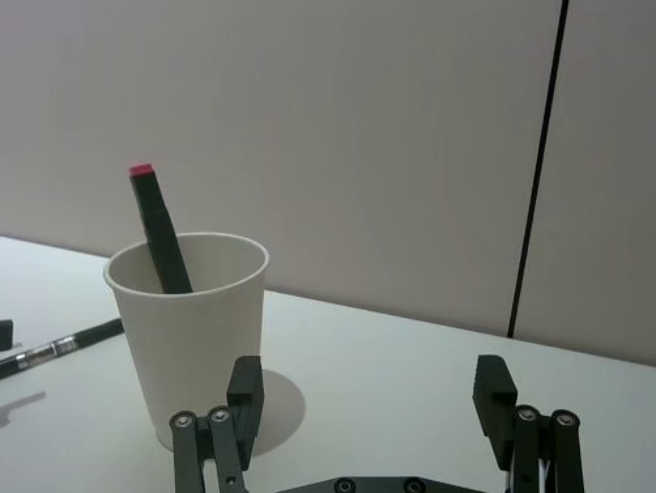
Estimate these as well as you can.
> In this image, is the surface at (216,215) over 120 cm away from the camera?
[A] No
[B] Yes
A
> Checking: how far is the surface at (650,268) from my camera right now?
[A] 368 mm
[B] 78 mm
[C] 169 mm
A
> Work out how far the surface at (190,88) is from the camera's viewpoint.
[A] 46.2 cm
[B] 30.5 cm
A
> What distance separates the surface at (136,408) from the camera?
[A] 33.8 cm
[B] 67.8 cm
A
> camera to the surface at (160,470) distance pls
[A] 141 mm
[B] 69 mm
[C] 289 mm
C
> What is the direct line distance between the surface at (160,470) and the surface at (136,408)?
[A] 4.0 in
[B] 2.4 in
B
